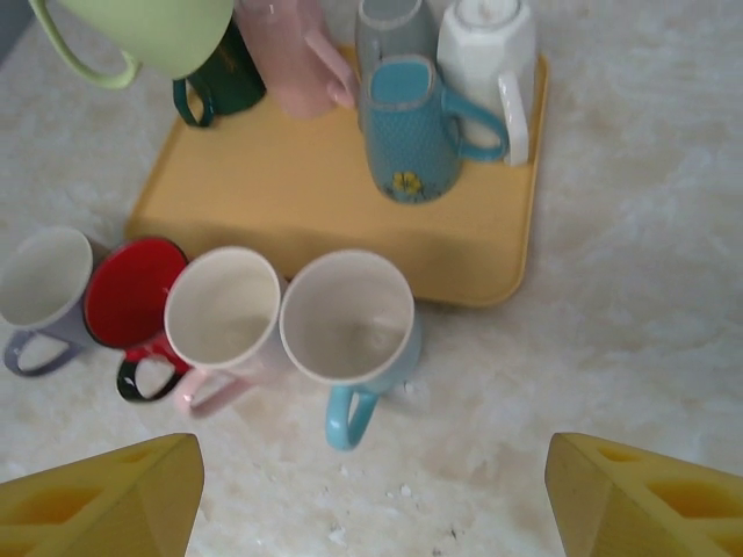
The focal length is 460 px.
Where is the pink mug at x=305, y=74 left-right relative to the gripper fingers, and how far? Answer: left 60 mm
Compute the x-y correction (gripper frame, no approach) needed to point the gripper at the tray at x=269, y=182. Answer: left 99 mm, then down 34 mm
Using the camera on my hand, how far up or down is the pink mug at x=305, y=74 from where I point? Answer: up 63 mm
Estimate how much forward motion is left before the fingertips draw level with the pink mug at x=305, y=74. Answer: about 394 mm
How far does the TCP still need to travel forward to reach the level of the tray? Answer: about 379 mm
